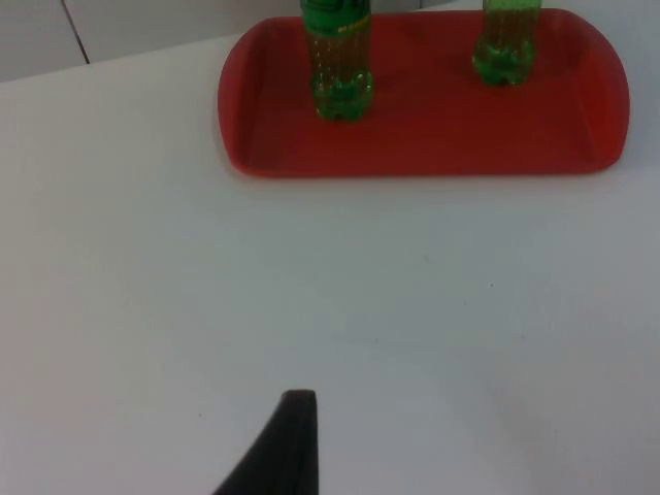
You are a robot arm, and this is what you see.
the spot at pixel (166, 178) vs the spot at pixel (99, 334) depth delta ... 11 centimeters
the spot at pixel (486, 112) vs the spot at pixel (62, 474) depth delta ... 20 centimeters
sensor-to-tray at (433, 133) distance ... 59 centimeters
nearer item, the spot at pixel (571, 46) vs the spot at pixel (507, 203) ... the spot at pixel (507, 203)
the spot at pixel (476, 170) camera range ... 56 centimeters
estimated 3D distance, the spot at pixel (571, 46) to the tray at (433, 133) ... 19 centimeters
